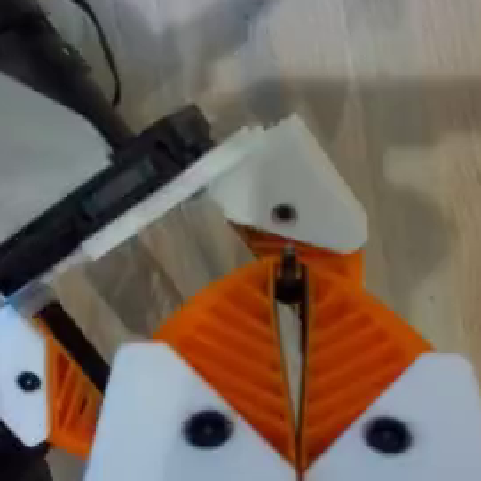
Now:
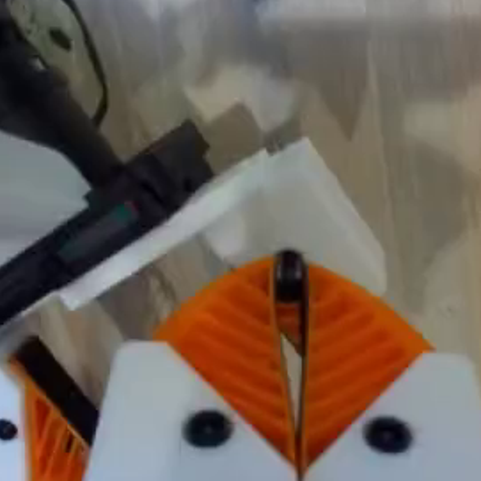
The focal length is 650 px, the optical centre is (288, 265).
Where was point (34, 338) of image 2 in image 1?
[56, 300]
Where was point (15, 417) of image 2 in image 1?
[38, 370]
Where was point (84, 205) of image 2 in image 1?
[107, 162]
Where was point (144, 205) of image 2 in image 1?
[159, 162]
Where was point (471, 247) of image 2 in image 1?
[448, 238]
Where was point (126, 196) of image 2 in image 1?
[144, 154]
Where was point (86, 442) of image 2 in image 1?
[101, 397]
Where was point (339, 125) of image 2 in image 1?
[325, 127]
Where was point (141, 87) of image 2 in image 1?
[144, 96]
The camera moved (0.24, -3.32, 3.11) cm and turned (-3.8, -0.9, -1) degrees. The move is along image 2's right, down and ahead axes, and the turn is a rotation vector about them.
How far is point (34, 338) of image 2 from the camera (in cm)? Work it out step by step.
In image 1: (56, 300)
Lens distortion: small
Corrected for the turn = (56, 300) rotated by (3.8, 0.9, 1) degrees = (68, 253)
Parallax in y = 253 - 338 = -85 px
Pixels from centre = 253 - 265 = -12 px
Depth = (focal length · move down - pixels from centre · move ahead) / parallax = (650 · (-3.32) - (-12) · 3.11) / (-85) = (-2158 - (-37.32)) / (-85) = -2120.68 / (-85) = 24.9 cm
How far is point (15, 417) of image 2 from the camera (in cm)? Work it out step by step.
In image 1: (38, 370)
Lens distortion: small
Corrected for the turn = (38, 370) rotated by (3.8, 0.9, 1) degrees = (50, 321)
Parallax in y = 321 - 417 = -96 px
Pixels from centre = 321 - 265 = 56 px
Depth = (focal length · move down - pixels from centre · move ahead) / parallax = (650 · (-3.32) - 56 · 3.11) / (-96) = (-2158 - 174.16) / (-96) = -2332.16 / (-96) = 24.3 cm
